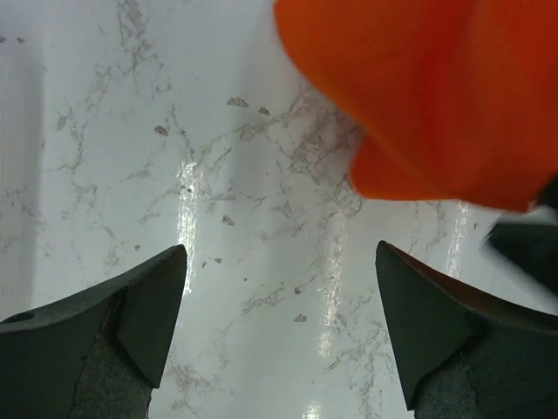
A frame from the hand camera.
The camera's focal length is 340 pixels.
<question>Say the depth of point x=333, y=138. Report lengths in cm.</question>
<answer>27.0</answer>
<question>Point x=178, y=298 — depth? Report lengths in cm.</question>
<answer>13.7</answer>
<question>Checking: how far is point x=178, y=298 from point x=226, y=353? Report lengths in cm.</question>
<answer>17.6</answer>
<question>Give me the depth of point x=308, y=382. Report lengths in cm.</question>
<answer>30.0</answer>
